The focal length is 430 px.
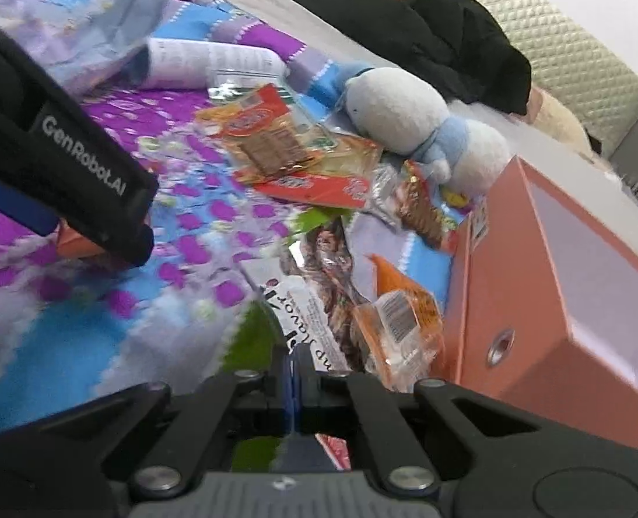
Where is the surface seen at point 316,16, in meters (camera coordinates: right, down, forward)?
(0.002, -0.462, 0.735)

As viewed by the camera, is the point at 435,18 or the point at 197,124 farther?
the point at 435,18

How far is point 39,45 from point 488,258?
1.437 feet

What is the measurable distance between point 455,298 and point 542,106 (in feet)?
3.478

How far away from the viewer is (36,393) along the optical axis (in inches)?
6.34

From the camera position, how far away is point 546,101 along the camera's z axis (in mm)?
1133

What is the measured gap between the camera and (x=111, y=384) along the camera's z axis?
18.3cm

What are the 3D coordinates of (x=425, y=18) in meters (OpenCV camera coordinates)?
(0.254, -0.548, 0.868)

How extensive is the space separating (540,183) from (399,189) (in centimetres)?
16.0

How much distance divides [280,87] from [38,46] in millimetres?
287

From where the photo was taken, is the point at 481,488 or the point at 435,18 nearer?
the point at 481,488

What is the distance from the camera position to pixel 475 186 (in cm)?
50.4

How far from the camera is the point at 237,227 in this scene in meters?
0.314

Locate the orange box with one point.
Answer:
(565, 298)

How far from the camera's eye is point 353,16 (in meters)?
0.749

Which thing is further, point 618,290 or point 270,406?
point 618,290

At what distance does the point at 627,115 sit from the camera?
1.641 m

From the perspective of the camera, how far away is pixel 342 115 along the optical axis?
1.870 feet
